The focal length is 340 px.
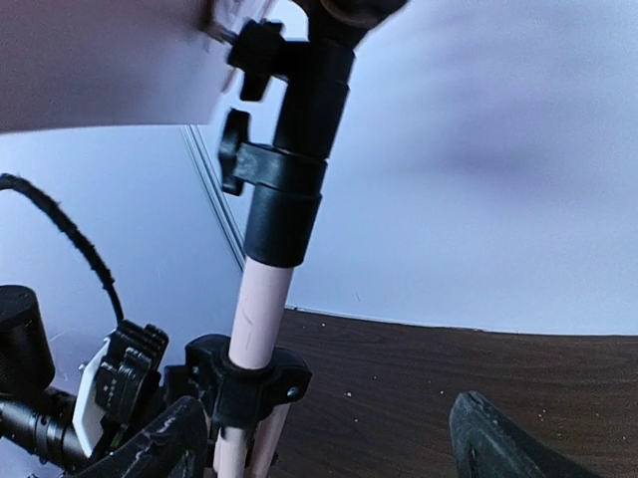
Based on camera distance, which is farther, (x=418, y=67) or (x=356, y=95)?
(x=356, y=95)

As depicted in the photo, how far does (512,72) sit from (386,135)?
0.200m

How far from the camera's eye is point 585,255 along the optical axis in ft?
1.144

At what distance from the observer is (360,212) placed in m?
0.555

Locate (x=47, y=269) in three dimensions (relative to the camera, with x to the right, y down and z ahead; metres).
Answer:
(-0.521, 0.062, 0.490)

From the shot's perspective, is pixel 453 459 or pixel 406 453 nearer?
pixel 453 459

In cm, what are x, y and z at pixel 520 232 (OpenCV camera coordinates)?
(26.2, -0.6, 39.9)

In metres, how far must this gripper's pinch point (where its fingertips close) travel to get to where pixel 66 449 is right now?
0.178

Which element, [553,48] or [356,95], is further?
[356,95]

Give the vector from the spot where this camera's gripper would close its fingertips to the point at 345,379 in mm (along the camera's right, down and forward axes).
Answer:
(33, 171, 409)

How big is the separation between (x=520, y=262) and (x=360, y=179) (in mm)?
273

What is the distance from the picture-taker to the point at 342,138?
0.512 metres

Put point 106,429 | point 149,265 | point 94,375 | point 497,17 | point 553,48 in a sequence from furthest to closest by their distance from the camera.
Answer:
point 149,265, point 497,17, point 553,48, point 106,429, point 94,375

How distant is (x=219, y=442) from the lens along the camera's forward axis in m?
0.160

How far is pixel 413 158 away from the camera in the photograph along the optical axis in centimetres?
45.5

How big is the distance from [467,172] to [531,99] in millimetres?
132

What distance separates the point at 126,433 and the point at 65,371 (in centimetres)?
55.9

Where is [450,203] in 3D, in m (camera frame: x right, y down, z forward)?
(0.176, -0.046, 0.448)

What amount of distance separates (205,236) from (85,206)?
0.293 meters

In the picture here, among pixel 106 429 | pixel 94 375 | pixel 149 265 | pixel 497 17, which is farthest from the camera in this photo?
pixel 149 265

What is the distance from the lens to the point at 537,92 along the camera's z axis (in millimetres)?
313

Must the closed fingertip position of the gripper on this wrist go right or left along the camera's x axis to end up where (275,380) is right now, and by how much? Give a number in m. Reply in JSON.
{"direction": "left", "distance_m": 0.026}

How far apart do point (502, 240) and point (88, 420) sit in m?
0.479

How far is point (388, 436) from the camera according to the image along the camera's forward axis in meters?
0.373

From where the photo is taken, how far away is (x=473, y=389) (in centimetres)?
39.2

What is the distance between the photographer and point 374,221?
1.787 ft

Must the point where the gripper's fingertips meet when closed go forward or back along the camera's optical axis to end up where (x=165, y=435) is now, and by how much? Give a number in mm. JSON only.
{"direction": "back", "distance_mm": 23}
